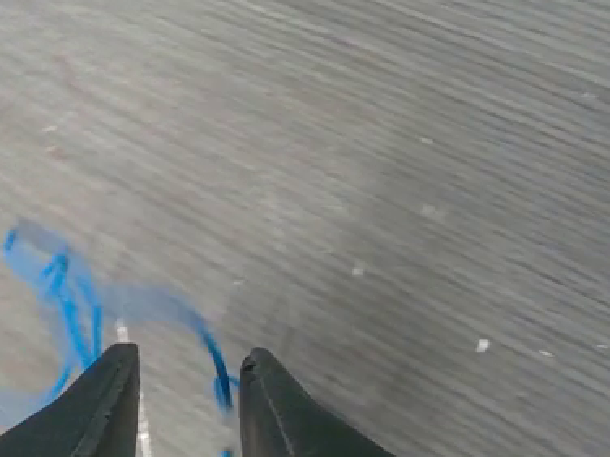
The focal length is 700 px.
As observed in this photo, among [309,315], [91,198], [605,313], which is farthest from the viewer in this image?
[91,198]

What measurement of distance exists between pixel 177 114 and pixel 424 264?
8.1 centimetres

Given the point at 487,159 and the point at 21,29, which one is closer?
the point at 487,159

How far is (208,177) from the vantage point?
0.20m

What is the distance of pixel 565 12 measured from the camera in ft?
0.56

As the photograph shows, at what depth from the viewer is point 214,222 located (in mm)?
195

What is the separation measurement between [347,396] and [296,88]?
8.2 centimetres

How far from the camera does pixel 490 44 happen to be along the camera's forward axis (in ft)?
0.58

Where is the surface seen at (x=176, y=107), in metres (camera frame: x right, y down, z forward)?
(-0.038, -0.035, 0.201)

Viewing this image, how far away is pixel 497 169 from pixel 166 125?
3.57 inches

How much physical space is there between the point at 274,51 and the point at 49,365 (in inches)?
4.62

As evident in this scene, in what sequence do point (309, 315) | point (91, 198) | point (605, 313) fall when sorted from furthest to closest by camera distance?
point (91, 198) > point (309, 315) > point (605, 313)

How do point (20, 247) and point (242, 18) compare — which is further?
point (20, 247)

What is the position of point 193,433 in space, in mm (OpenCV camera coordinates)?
(-32, 58, 194)

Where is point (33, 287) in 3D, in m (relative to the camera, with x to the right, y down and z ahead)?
(-0.087, 0.019, 0.215)

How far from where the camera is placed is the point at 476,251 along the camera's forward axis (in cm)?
17.4

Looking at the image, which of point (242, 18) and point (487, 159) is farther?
point (242, 18)

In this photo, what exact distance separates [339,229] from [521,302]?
1.83 inches

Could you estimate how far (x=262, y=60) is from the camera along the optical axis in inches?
7.62

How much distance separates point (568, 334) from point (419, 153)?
0.05 m

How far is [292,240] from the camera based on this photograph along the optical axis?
0.617 feet

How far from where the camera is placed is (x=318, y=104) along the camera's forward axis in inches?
7.40

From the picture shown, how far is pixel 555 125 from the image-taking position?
0.558ft
